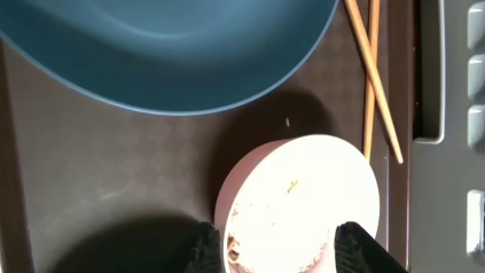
> Against the white bowl located at (315, 160), is the black tray located at (102, 173) positioned right or left in this shot?
left
> If the robot picked up the light blue bowl located at (163, 0), would it need to carry it left or right to reach the white bowl located at (315, 160)?
right
> If the white bowl located at (315, 160) were slid to the light blue bowl located at (163, 0), which way would it move in the image, down or up?
up
> To place the light blue bowl located at (163, 0) at the black tray located at (102, 173), would a person move it down or up in the picture?
down
